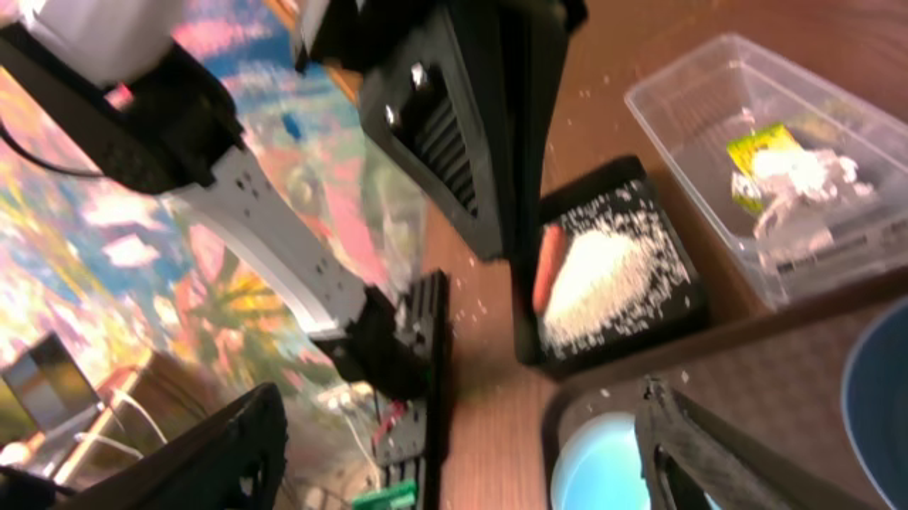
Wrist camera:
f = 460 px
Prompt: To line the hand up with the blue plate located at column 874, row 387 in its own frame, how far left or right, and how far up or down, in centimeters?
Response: right by 25.7; down by 11.8

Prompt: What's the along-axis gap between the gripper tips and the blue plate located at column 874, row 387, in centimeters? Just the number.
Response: 14.8

